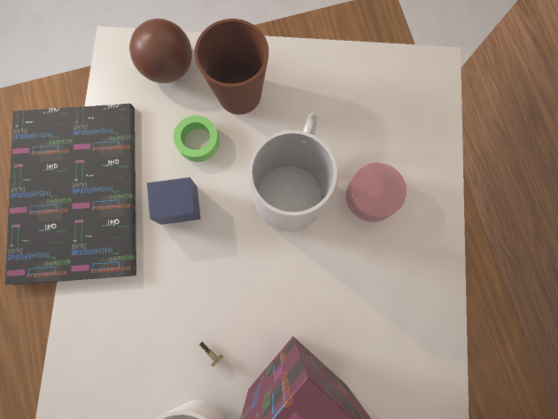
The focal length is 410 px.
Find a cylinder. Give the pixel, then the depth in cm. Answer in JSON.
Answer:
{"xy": [375, 192], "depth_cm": 43.2}

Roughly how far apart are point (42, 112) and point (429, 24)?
4.091 ft

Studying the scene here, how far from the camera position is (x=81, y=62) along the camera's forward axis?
1.30m

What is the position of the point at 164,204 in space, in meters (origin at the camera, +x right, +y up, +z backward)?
(-0.116, 0.005, -0.419)

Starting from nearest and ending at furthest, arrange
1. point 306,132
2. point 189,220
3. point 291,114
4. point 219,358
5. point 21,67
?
point 306,132, point 219,358, point 189,220, point 291,114, point 21,67

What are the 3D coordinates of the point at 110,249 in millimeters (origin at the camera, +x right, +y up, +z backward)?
(-178, -42, -437)

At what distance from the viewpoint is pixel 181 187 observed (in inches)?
16.61

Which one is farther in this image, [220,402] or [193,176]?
[193,176]

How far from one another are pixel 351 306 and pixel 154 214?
0.739 ft

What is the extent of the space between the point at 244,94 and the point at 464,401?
1.262ft

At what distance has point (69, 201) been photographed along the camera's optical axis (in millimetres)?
447

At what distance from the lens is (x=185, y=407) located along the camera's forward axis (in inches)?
14.22

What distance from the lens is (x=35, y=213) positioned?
0.44 m

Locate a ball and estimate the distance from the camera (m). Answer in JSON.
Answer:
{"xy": [160, 50], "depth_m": 0.426}

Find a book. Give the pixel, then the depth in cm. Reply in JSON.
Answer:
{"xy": [72, 195], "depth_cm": 44.8}

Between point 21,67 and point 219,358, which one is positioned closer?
point 219,358

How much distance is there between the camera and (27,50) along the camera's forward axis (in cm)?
130.8

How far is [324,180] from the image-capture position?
417mm

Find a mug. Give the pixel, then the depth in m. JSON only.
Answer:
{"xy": [292, 177], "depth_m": 0.462}

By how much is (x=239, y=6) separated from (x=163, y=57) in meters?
1.04

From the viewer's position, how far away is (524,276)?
2.681ft
